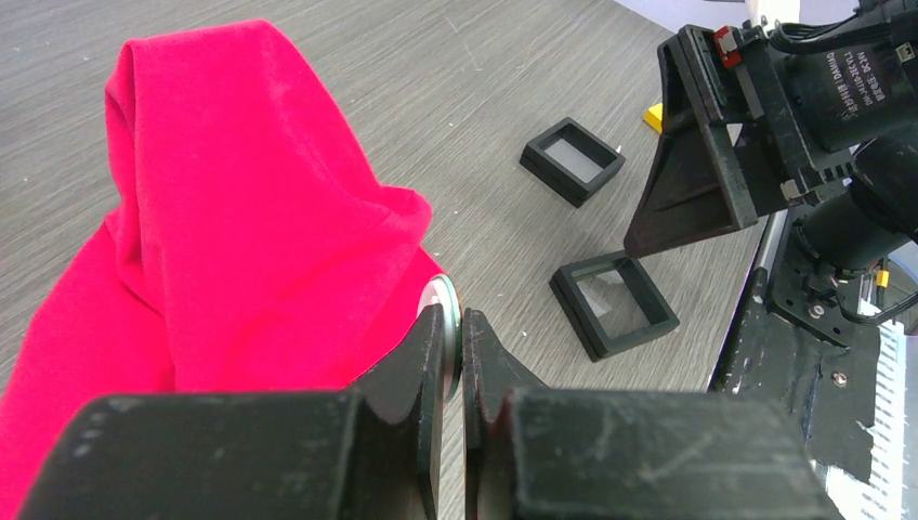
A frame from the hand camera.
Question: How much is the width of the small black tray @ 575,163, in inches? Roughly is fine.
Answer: Somewhere near 3 inches.

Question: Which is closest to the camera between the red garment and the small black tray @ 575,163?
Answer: The red garment is closest.

